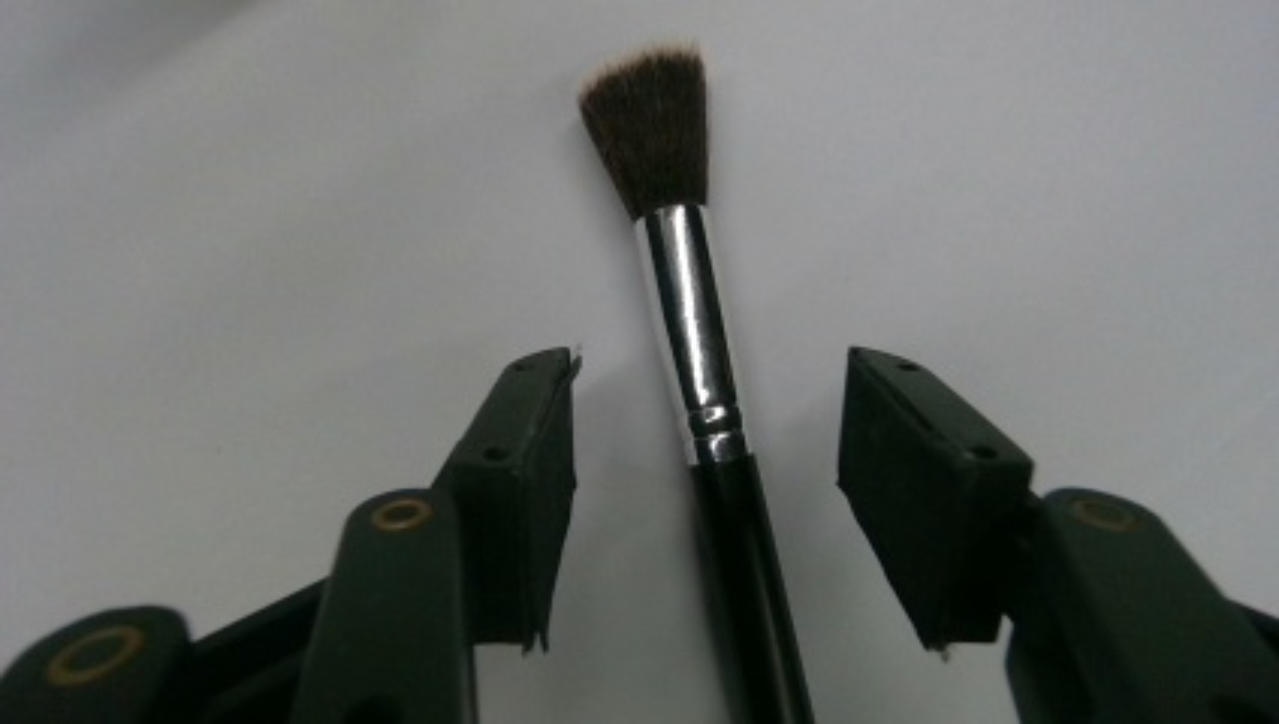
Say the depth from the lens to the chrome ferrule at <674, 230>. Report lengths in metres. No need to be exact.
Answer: 0.12
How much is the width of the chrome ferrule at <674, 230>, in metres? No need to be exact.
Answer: 0.01
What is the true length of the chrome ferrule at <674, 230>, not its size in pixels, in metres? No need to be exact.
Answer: 0.05
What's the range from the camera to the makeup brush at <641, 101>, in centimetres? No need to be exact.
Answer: 12
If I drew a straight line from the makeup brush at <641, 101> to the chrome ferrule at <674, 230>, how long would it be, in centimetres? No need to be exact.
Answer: 3
